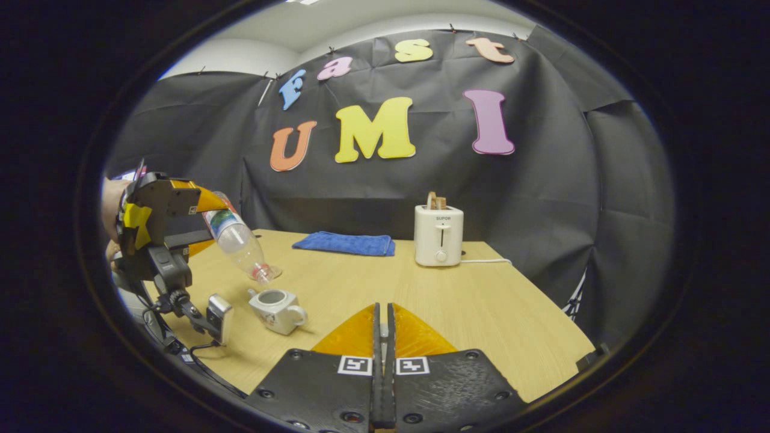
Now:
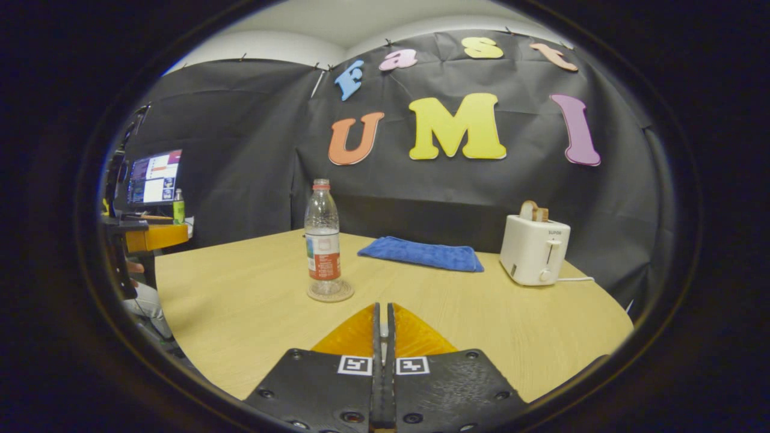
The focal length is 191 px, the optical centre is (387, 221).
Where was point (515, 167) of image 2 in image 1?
[423, 163]
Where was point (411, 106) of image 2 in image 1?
[338, 114]
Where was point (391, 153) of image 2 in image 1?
[321, 158]
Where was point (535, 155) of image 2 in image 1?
[442, 150]
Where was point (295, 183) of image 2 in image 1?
[243, 190]
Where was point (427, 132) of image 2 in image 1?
[349, 138]
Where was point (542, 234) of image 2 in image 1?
[431, 220]
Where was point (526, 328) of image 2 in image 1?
[409, 298]
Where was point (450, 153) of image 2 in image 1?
[367, 154]
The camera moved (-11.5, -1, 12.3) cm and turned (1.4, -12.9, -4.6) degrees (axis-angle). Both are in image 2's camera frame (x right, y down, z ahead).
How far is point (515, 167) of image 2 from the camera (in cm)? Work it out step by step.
In image 1: (423, 163)
Lens distortion: too large to triangulate
Depth by eye ≈ 48.9 cm
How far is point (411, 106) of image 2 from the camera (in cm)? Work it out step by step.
In image 1: (338, 114)
Lens distortion: too large to triangulate
Depth by eye ≈ 66.8 cm
